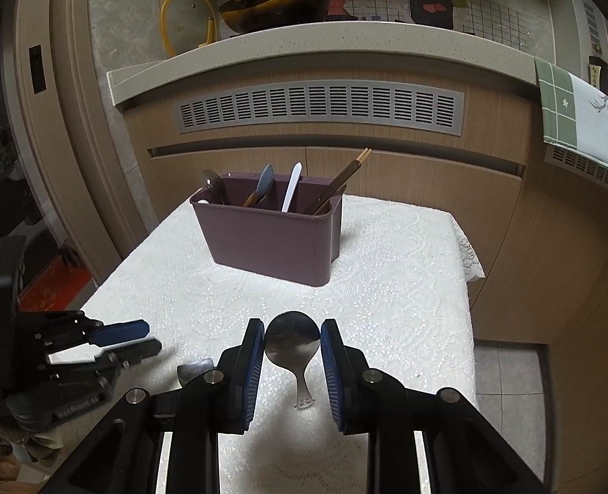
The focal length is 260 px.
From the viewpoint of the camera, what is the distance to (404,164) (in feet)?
1.46

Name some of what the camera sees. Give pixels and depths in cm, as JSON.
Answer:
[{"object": "counter", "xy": [400, 275], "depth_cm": 33.1}, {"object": "metal spoon", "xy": [293, 344], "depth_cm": 12.2}, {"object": "purple bin", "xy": [268, 241], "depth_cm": 30.6}, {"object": "white cloth", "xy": [216, 292], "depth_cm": 32.9}]

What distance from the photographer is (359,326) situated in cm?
27.6

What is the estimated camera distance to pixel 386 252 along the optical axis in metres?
0.37

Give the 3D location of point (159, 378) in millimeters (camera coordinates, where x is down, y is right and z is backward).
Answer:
(143, -157, -229)

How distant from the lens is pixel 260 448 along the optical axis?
0.17 metres

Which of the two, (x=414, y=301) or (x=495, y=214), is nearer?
(x=414, y=301)

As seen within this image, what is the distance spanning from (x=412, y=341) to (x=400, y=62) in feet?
1.36

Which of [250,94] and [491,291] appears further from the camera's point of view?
[491,291]

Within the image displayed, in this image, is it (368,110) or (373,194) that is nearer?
(368,110)

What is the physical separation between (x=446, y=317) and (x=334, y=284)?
148mm

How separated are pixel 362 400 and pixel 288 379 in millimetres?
189

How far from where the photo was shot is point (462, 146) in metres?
0.38

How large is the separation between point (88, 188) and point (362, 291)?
75.4cm

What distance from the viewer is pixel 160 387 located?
22.0cm

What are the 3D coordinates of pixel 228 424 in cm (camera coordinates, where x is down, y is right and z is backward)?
(4.9, -2.0, -5.8)

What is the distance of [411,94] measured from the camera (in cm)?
36.2

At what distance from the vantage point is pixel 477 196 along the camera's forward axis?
0.42 meters
